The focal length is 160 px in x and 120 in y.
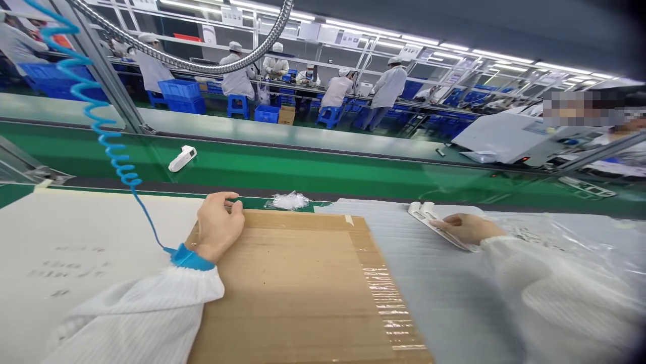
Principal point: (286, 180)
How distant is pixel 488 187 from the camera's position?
1006mm

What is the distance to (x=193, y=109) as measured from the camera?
281.8 cm

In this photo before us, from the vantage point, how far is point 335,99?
2864 mm

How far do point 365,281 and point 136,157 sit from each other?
3.064ft

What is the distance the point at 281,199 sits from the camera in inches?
14.10

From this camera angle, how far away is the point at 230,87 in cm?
270.1

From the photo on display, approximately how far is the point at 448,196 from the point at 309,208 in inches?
58.36

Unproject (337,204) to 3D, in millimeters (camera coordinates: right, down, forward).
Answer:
(133, 84, 409)

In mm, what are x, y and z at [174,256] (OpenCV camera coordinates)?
(-143, 129, 201)

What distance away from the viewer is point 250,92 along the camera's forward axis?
108.50 inches

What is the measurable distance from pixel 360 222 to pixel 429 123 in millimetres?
6815

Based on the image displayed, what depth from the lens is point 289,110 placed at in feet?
8.482

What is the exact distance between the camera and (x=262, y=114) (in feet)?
9.190

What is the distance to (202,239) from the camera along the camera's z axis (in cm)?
22.7

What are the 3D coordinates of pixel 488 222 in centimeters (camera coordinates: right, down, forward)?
(41.1, 11.3, 31.9)
